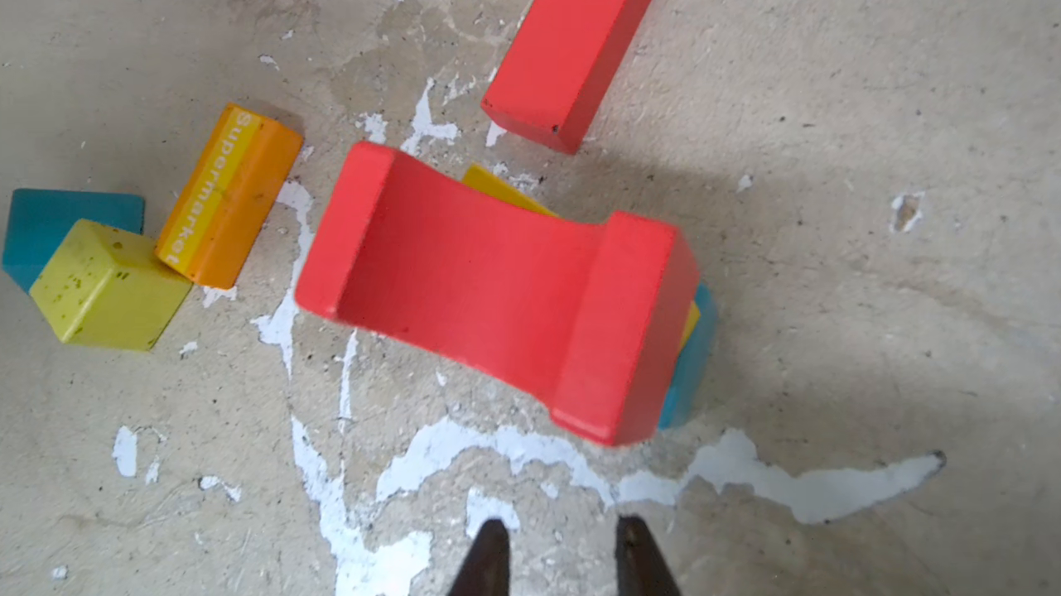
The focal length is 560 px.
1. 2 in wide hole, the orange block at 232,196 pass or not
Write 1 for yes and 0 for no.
1
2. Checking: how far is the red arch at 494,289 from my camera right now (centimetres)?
9.6
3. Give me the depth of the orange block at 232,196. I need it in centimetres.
19.2
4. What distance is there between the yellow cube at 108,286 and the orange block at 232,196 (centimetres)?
4.5
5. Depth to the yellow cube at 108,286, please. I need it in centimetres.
18.1
